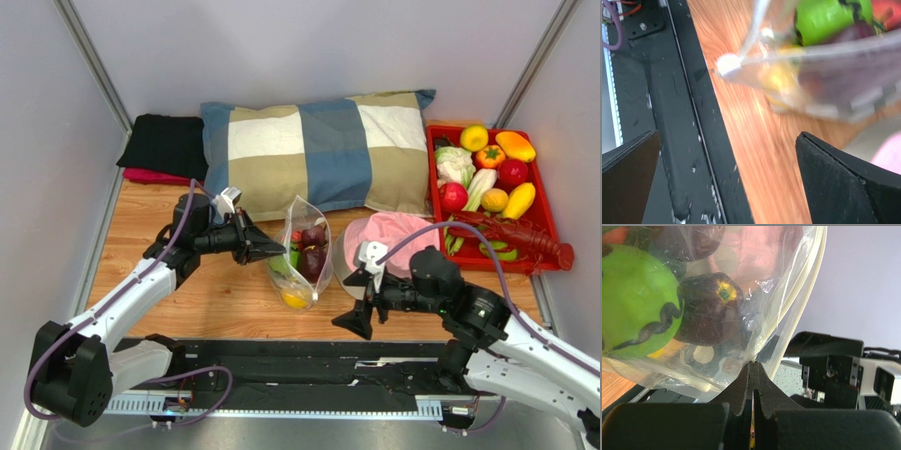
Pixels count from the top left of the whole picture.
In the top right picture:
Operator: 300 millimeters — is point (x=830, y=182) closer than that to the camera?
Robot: yes
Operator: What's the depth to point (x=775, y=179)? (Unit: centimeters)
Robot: 32.8 centimeters
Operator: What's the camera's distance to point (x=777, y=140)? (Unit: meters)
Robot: 0.343 meters
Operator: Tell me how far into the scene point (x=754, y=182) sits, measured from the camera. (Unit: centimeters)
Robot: 32.8 centimeters
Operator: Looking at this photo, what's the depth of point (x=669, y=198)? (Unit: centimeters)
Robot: 32.5 centimeters
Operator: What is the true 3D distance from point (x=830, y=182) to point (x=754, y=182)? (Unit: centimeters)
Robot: 23.5 centimeters
